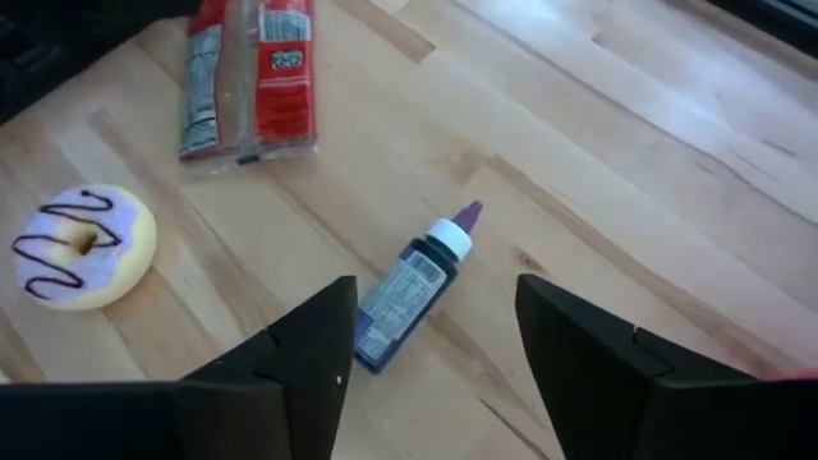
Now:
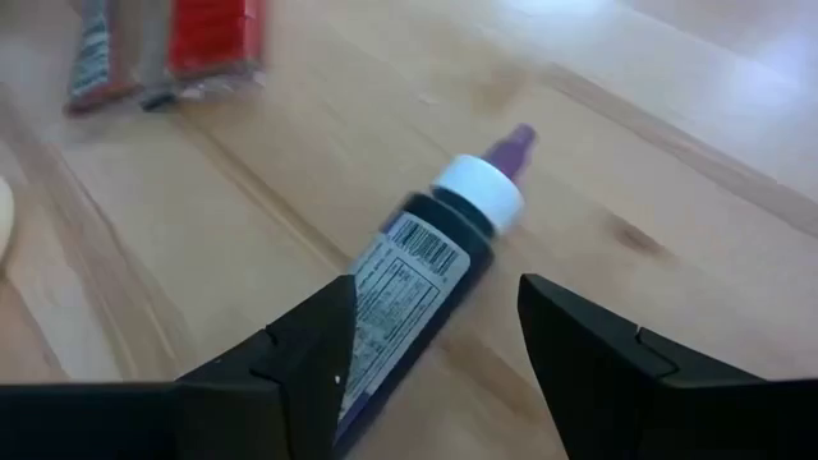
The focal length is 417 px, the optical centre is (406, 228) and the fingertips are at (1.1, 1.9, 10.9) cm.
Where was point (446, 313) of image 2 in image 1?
[432, 302]
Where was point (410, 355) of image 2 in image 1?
[414, 323]
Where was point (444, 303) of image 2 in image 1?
[433, 297]
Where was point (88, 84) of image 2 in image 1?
[201, 145]
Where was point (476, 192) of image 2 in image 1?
[449, 239]
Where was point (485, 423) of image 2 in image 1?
[447, 356]
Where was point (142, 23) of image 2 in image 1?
[237, 106]
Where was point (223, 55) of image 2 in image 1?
[293, 133]
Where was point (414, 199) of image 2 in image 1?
[417, 242]
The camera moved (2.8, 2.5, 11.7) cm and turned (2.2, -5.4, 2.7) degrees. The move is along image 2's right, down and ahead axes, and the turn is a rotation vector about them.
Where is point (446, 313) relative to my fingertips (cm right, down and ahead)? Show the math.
Same point in image 1: (432, 302)
Lens distortion: small
Without the rotation = (432, 302) rotated by (-2.2, 5.4, -2.7) degrees = (476, 317)
Parallax in x = 476 - 446 = 30 px
Pixels from centre = 476 - 406 = 70 px
Depth = (focal length * move right - pixels from centre * move ahead) / parallax = (417 * 2.8 - 70 * 11.7) / 30 = (1167.6 - 819) / 30 = 348.6 / 30 = 11.6 cm
Right of the camera = (x - centre x) * depth / focal length = (446 - 406) * 11.6 / 417 = 1.1 cm
Down from the camera = (y - centre y) * depth / focal length = (313 - 228) * 11.6 / 417 = 2.4 cm
From the fingertips = (right, down, depth) - fingertips = (1.1, 2.4, 11.6) - (1.1, 1.9, 10.9) = (0.0, 0.5, 0.7) cm
If I closed now, would that point be between the fingertips? maybe
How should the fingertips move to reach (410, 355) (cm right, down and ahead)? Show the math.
Same point in image 1: (414, 323)
Lens distortion: small
Without the rotation = (414, 323) rotated by (-2.2, 5.4, -2.7) degrees = (459, 339)
Parallax in x = 459 - 410 = 49 px
Pixels from centre = 459 - 406 = 53 px
Depth = (focal length * move right - pixels from centre * move ahead) / parallax = (417 * 2.8 - 53 * 11.7) / 49 = (1167.6 - 620.1) / 49 = 547.5 / 49 = 11.2 cm
Right of the camera = (x - centre x) * depth / focal length = (410 - 406) * 11.2 / 417 = 0.1 cm
Down from the camera = (y - centre y) * depth / focal length = (355 - 228) * 11.2 / 417 = 3.4 cm
From the fingertips = (right, down, depth) - fingertips = (0.1, 3.4, 11.2) - (1.1, 1.9, 10.9) = (-1.0, 1.5, 0.3) cm
If I closed now, would that point be between the fingertips? maybe
